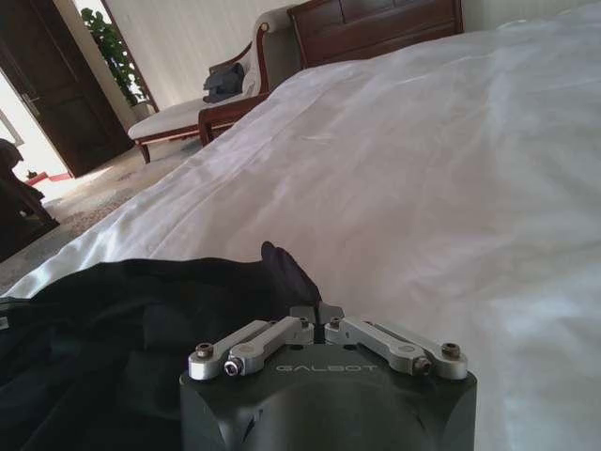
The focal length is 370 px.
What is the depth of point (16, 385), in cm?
25.1
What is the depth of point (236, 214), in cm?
49.7
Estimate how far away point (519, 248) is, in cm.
29.8
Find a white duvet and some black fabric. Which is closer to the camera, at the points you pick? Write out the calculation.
White duvet: pixel (424, 174), depth ≈ 43.6 cm
Black fabric: pixel (223, 84), depth ≈ 314.8 cm
Compare the depths: 43.6 < 314.8
Closer: white duvet
